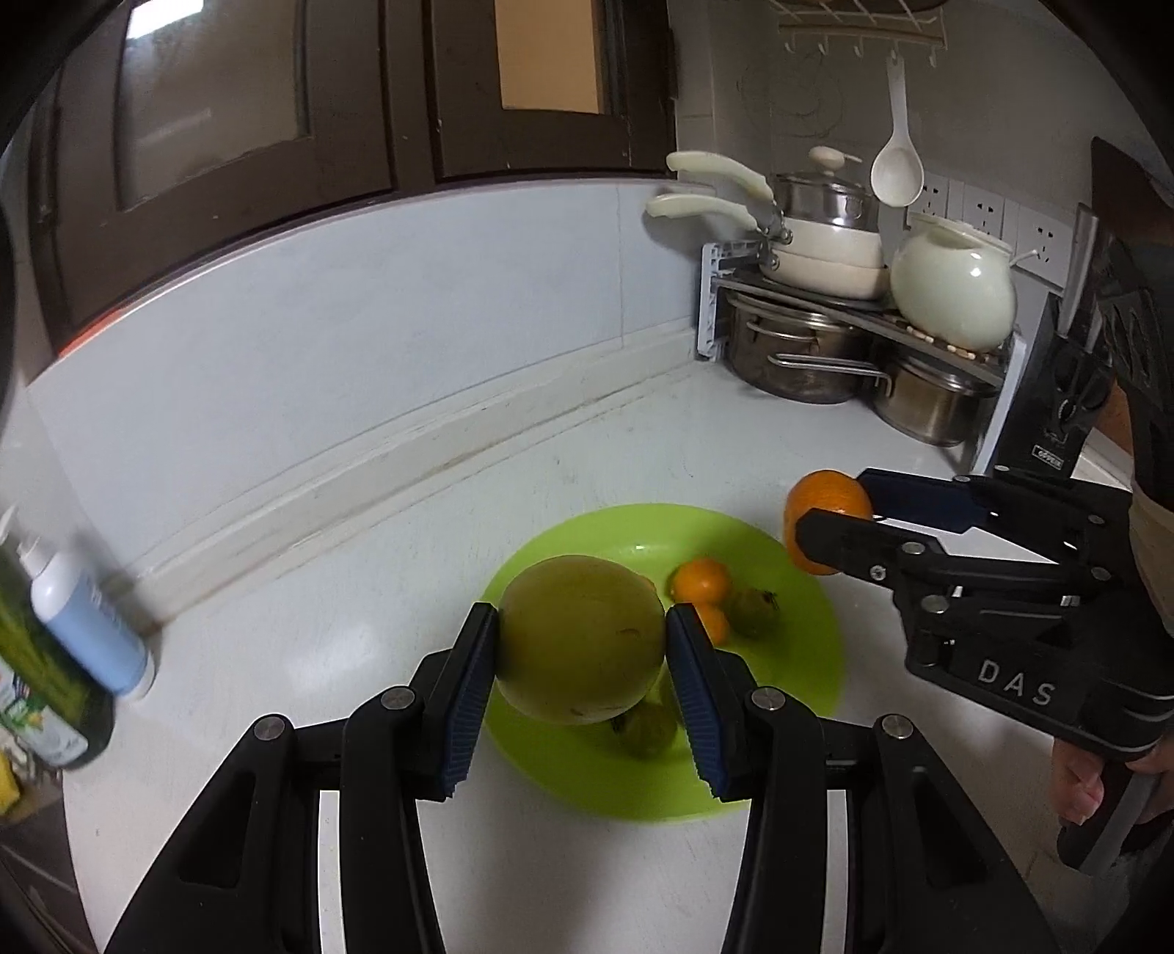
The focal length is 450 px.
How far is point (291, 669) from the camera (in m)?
0.25
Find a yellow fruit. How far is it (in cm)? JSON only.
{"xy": [698, 581], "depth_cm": 25.7}
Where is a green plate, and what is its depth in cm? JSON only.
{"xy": [580, 763], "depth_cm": 19.2}
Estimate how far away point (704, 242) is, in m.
0.52
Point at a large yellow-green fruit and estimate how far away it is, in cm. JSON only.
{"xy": [580, 647], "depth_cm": 9.7}
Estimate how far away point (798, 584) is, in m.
0.26
